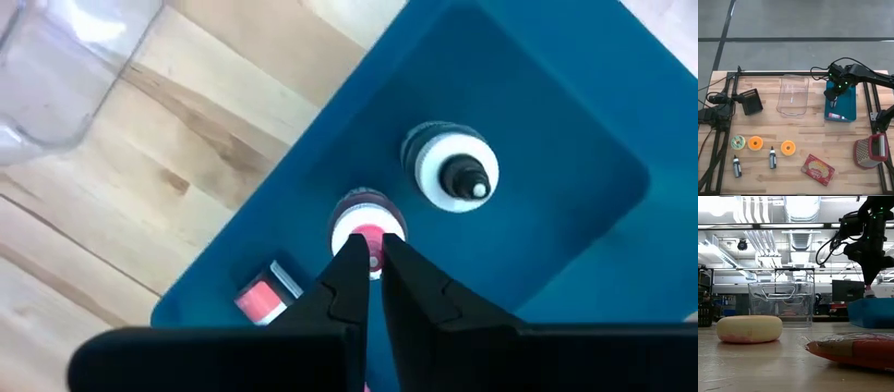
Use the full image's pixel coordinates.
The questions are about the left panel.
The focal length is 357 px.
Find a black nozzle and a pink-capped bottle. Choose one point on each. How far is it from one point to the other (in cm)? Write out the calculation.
Black nozzle: pixel (452, 167), depth ~ 11.6 cm
Pink-capped bottle: pixel (366, 222), depth ~ 11.9 cm
Gap in the image plane ~ 3.3 cm
Depth gap = 11.9 - 11.6 = 0.3 cm
Total distance = sqrt(gap in the image plane**2 + depth gap**2) = sqrt(3.3**2 + 0.3**2) = 3.3 cm
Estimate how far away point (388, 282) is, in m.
0.087
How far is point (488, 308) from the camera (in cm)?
6.3
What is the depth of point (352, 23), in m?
0.203
